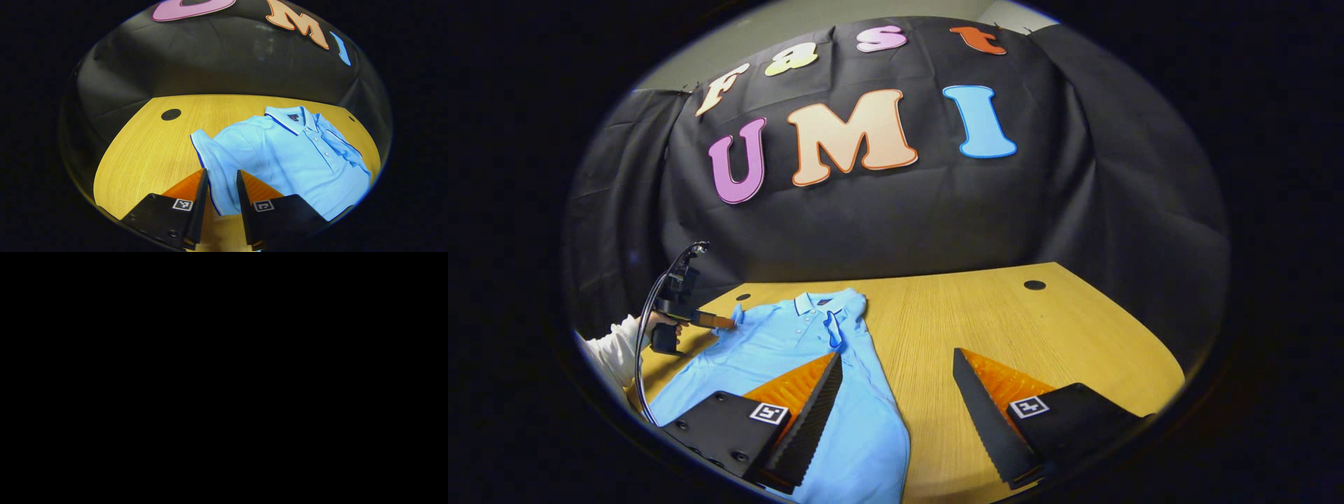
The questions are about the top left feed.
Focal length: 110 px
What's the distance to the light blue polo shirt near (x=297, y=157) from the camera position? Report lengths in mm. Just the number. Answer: 164
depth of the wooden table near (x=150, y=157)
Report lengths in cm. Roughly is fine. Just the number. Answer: 15
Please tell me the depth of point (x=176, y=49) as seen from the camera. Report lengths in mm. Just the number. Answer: 212
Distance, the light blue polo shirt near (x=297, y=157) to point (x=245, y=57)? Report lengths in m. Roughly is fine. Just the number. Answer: 0.31
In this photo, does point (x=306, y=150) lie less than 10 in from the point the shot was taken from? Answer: yes
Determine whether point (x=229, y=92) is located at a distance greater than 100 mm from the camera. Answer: yes
